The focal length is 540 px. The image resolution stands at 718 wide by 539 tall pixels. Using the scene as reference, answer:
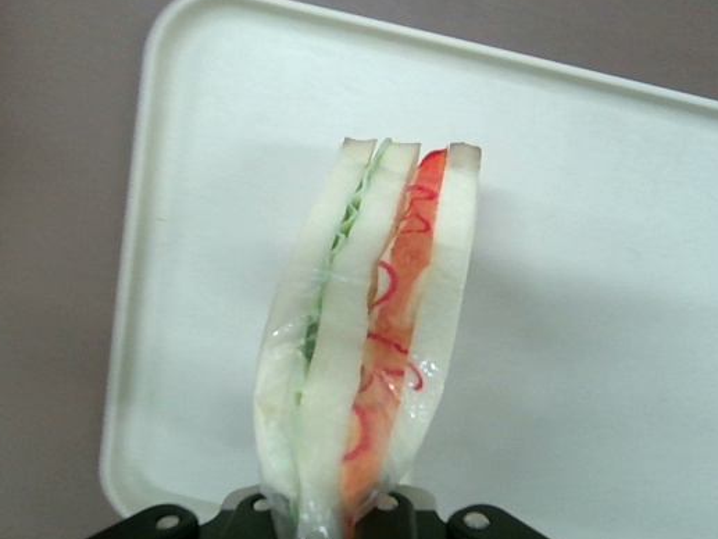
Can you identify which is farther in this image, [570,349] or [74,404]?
[74,404]

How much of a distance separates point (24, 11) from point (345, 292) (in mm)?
223

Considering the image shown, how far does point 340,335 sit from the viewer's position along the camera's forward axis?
4.81 inches

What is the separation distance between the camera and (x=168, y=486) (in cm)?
29.0

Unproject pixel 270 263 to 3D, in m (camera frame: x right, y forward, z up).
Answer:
(-0.042, 0.258, 0.003)

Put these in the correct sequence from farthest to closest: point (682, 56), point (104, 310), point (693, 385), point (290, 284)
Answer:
point (104, 310), point (693, 385), point (682, 56), point (290, 284)

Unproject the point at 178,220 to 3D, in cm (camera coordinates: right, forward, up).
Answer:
(-8.5, 25.8, 2.3)

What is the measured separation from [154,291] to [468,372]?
158mm

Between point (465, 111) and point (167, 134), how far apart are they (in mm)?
134

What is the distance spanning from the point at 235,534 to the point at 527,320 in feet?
0.59

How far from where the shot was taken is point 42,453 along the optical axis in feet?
0.97

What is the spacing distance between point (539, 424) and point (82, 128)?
10.21 inches

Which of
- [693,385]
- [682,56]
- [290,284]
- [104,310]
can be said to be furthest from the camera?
[104,310]

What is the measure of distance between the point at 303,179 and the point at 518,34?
111mm

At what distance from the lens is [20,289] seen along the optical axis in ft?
0.91

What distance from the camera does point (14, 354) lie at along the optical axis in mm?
285

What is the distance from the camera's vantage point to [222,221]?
10.09 inches

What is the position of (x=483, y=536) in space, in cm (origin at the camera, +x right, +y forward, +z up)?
(2.4, 10.2, -5.2)

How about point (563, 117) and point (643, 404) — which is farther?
point (643, 404)

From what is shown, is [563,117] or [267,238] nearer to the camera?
[563,117]

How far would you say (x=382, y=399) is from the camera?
116mm

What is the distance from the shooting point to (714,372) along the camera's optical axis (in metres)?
0.24

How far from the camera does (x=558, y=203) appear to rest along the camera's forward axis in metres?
0.24
